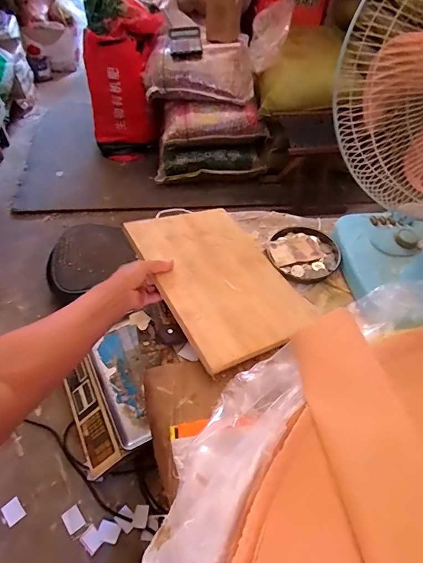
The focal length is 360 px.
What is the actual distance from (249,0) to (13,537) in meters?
2.16

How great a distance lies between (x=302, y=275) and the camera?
648 millimetres

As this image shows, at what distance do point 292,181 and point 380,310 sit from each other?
3.650 feet

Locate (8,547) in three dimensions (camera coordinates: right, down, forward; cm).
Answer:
(-42.7, 56.0, 75.5)

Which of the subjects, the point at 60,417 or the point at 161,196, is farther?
the point at 161,196

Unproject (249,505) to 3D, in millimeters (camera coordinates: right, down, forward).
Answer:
(39, 232, 372)

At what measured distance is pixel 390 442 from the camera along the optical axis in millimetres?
413

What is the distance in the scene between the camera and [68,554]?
752 mm

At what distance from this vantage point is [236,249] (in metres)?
0.66

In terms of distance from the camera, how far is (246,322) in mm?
568

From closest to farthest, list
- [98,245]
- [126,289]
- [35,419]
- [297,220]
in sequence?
1. [126,289]
2. [297,220]
3. [35,419]
4. [98,245]

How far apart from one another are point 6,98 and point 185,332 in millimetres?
1732

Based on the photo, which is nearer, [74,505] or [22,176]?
[74,505]

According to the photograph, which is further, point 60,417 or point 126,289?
point 60,417

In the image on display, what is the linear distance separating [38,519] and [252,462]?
0.67 meters

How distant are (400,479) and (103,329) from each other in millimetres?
396

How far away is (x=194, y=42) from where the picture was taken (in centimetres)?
133.8

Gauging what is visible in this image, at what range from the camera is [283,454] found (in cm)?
40.3

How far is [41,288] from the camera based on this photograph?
1.16 metres

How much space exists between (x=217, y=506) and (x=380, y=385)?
0.24 meters

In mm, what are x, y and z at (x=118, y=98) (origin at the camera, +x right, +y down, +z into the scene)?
(-376, -740, 1447)

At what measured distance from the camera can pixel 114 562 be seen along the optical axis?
74.0cm

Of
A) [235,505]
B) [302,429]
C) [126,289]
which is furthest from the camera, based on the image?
[126,289]
